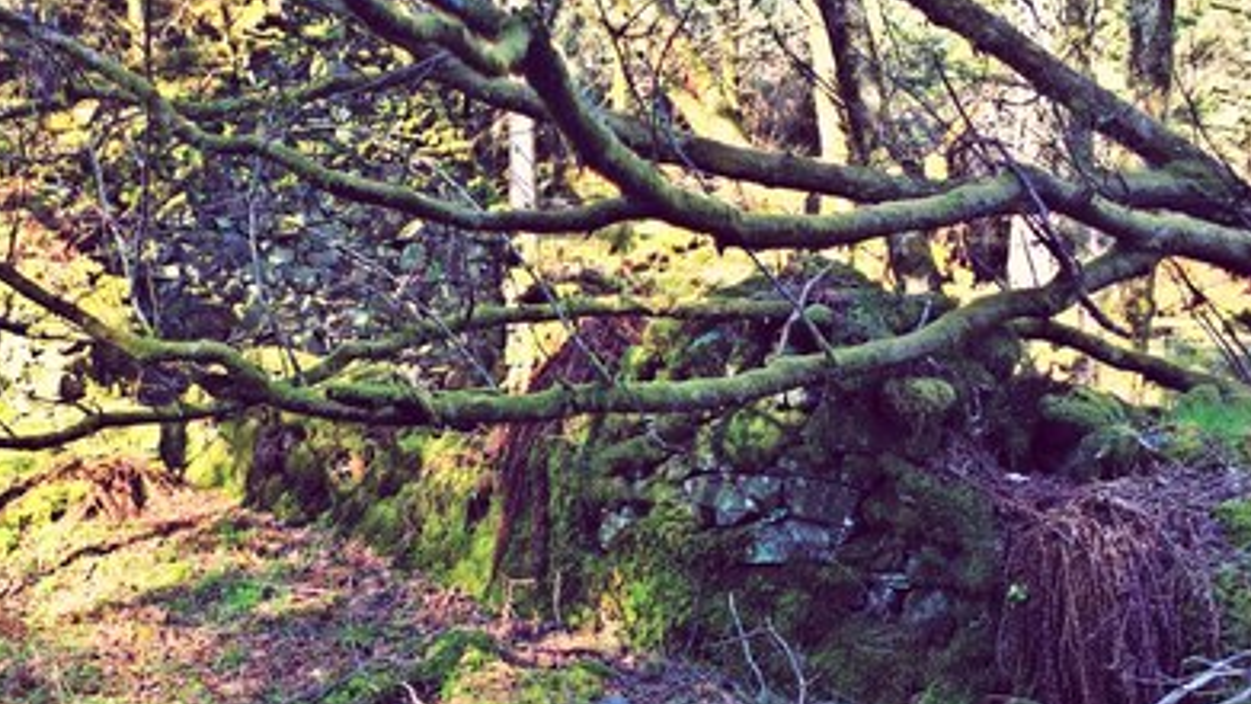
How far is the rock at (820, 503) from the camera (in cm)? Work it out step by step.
Edge pixels: (785, 503), (856, 503)
Actual span ≈ 29.1 cm
Apparent span = 856 − 785 = 71 px
Focal length ≈ 1320 px
Distance from the camera = focal length × actual span / apparent span = 1320 × 29.1 / 71 = 541.0 cm
